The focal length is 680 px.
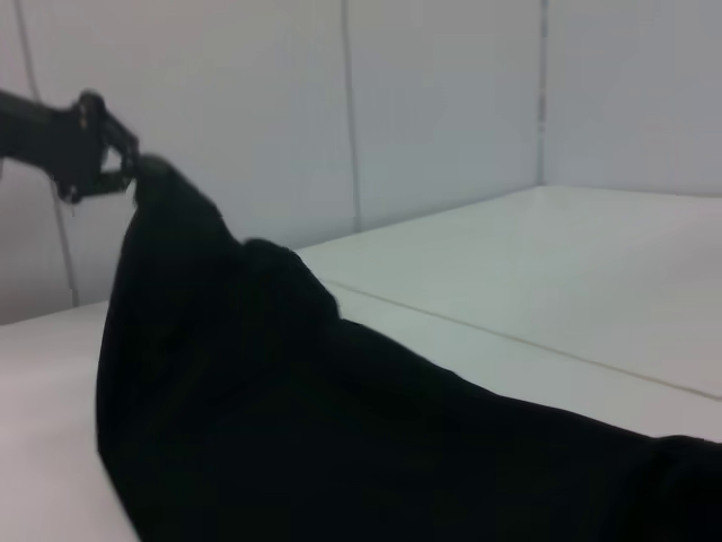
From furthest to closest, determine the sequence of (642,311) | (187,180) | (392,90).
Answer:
(392,90)
(187,180)
(642,311)

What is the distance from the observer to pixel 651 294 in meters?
0.637

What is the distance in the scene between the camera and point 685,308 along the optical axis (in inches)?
23.36

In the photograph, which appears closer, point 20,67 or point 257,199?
point 20,67

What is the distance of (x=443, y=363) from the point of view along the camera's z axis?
0.519 metres

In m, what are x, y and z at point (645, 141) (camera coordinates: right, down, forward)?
(0.429, -0.203, 1.064)

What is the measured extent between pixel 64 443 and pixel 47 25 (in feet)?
1.599

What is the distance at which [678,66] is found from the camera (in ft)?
3.274

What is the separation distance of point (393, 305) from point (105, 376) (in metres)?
0.285

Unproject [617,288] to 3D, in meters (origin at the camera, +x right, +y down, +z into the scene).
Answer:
(0.241, 0.015, 0.664)

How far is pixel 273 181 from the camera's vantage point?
3.018 ft

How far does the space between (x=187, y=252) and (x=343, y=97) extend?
51.5 cm

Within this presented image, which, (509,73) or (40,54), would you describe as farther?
(509,73)

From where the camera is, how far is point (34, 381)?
0.568 meters

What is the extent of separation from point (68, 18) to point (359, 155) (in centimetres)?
40.9

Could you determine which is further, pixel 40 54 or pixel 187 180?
pixel 187 180

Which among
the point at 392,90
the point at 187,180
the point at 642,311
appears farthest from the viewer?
the point at 392,90

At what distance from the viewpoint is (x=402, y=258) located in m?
0.845

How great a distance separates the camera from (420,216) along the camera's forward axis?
3.548ft

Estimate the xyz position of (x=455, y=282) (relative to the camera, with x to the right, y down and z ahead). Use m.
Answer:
(0.093, 0.010, 0.724)

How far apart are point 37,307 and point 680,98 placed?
0.910m

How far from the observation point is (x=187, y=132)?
84.1cm

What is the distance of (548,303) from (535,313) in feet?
0.095
